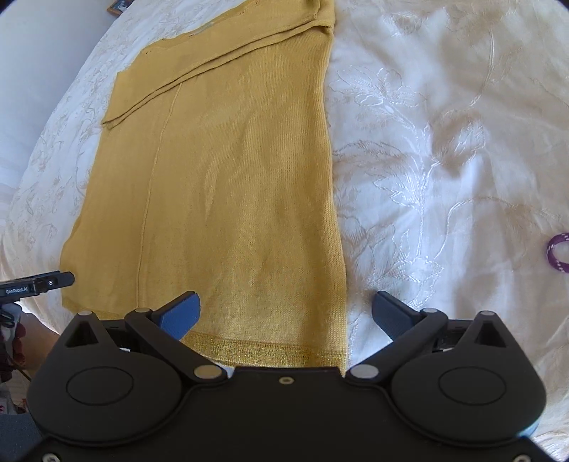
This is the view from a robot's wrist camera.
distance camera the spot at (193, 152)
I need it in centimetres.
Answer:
Estimated at 23.6 centimetres.
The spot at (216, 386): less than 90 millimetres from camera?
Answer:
Yes
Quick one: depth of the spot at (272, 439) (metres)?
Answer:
The camera is 0.038 metres from the spot at (272, 439).
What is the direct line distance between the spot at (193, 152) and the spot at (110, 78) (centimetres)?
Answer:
About 48.0 centimetres.
